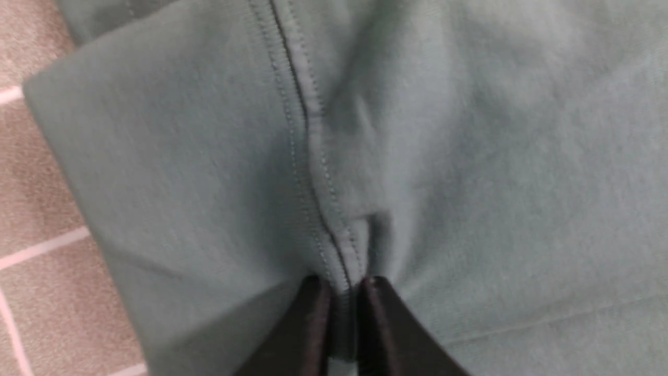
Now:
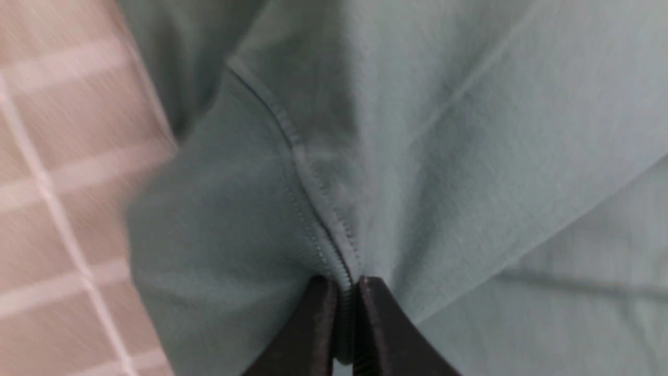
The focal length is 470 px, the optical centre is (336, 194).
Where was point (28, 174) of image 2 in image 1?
out of view
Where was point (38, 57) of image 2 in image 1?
out of view
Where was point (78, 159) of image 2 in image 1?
out of view
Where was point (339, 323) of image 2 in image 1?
on the gripper
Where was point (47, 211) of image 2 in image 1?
out of view
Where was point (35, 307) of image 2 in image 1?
out of view
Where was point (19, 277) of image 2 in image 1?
out of view
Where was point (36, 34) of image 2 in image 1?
out of view
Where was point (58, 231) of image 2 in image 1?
out of view
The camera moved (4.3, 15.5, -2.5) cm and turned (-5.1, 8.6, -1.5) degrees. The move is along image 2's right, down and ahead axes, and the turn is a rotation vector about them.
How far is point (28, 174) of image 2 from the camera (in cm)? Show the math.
In image 1: out of view, so can't triangulate
Depth by eye: about 16.9 cm
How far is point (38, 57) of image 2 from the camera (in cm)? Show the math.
In image 1: out of view, so can't triangulate
Depth by eye: about 16.3 cm
